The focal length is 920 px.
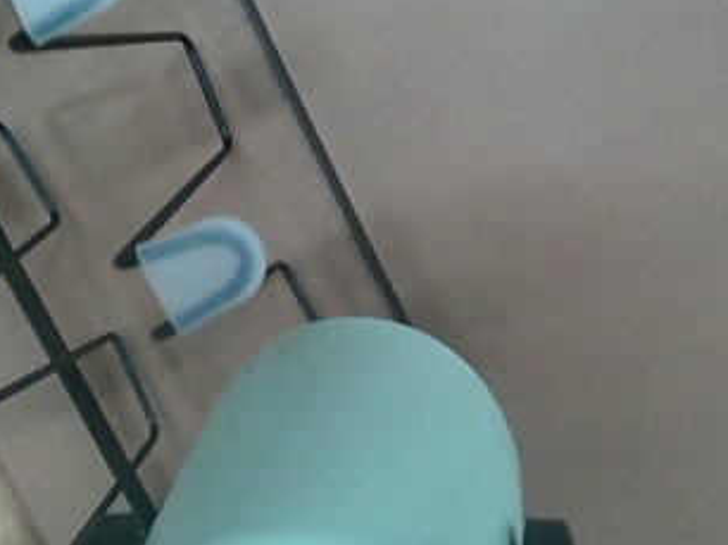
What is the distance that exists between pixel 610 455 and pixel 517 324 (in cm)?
6.3

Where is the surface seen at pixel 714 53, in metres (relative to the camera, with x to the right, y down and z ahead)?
(0.123, -0.077, 0.313)

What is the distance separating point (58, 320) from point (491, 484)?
258mm

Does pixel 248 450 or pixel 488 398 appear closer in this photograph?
pixel 248 450

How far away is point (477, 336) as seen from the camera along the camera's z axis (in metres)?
0.35

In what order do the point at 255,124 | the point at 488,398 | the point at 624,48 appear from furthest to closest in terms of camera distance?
the point at 255,124, the point at 624,48, the point at 488,398

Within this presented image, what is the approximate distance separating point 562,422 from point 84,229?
198mm

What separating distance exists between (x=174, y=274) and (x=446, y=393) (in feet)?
0.24

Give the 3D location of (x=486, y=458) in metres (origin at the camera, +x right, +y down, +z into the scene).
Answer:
(0.021, 0.031, 0.158)

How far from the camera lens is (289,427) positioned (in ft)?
0.49

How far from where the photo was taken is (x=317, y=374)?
0.17 metres

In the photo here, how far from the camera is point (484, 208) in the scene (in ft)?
1.10

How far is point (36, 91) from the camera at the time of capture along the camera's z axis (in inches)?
13.59

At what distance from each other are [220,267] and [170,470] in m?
0.19

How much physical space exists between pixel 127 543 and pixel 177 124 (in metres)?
0.22

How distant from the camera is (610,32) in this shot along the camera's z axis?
316 millimetres

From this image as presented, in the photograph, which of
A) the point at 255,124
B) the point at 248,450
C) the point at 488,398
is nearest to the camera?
the point at 248,450

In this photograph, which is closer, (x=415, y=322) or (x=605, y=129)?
(x=605, y=129)

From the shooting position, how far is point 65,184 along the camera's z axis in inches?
13.90

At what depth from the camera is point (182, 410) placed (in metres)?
0.37

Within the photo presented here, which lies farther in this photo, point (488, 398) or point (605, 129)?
point (605, 129)

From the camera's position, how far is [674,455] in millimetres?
351

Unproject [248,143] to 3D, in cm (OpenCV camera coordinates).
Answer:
(-4.2, -4.8, 34.1)
